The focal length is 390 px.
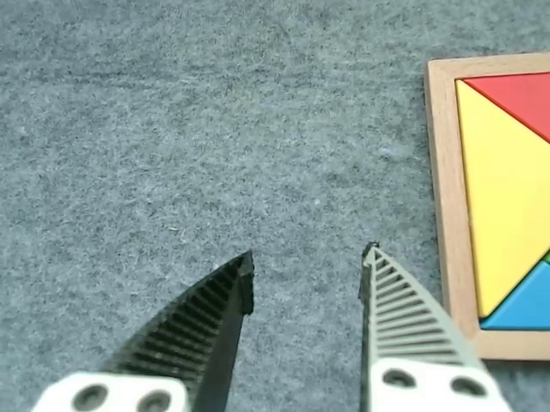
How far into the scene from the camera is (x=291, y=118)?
0.184 m

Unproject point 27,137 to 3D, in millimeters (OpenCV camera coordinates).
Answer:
(-130, -36, 205)

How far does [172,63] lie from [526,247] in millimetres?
181

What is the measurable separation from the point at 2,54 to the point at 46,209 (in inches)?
3.92

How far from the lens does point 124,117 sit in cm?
19.9

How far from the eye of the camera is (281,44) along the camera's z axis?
7.66 inches

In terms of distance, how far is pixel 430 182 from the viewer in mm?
167

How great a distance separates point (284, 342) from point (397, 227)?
0.224 feet

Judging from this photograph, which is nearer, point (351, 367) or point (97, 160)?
point (351, 367)

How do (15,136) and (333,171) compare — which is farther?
(15,136)

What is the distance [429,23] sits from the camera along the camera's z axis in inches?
7.28

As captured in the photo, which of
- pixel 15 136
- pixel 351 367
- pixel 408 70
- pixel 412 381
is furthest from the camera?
pixel 15 136

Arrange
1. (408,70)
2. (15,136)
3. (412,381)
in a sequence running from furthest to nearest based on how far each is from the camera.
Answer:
(15,136) > (408,70) > (412,381)

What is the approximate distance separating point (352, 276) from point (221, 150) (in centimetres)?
8.4

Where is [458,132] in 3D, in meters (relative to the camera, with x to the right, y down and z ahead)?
(0.077, -0.030, 0.162)

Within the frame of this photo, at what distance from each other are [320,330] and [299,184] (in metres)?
0.064

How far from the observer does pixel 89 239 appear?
18.7cm

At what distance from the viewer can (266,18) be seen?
0.654 ft

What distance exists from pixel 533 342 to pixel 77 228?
19.9cm

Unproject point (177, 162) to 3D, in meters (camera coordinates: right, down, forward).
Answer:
(-0.047, -0.021, 0.189)

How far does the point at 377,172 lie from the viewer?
17.2 cm

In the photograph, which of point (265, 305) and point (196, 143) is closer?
point (265, 305)

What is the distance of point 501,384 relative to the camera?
146mm
